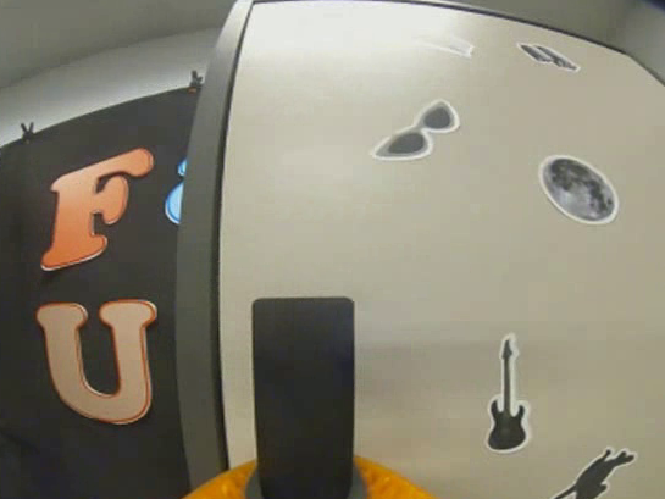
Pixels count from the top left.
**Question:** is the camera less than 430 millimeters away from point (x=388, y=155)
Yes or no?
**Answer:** yes

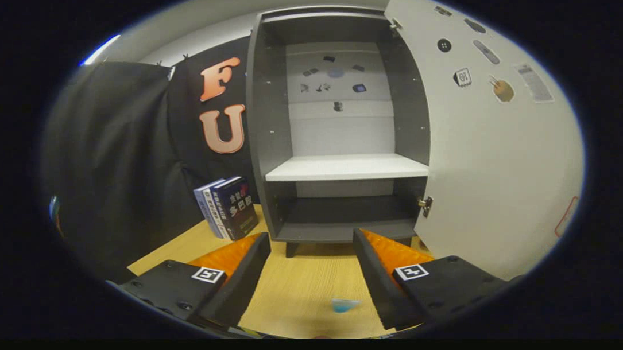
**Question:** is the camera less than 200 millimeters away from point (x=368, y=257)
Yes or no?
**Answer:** yes

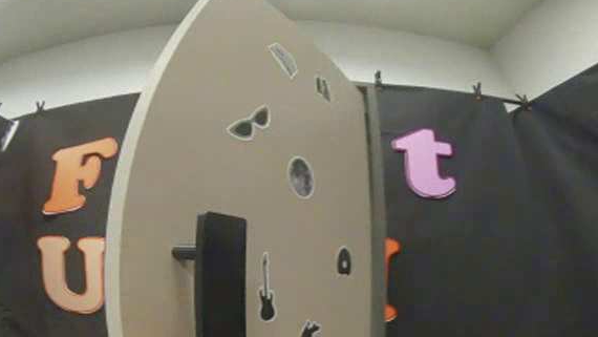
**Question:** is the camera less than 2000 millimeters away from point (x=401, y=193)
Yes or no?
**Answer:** yes

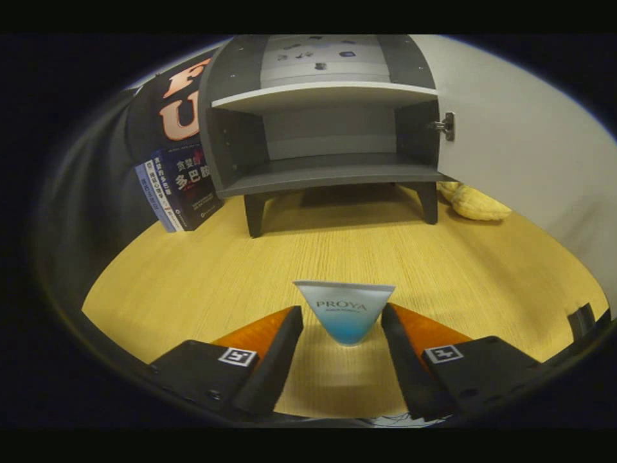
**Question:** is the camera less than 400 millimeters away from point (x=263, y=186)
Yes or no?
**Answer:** yes

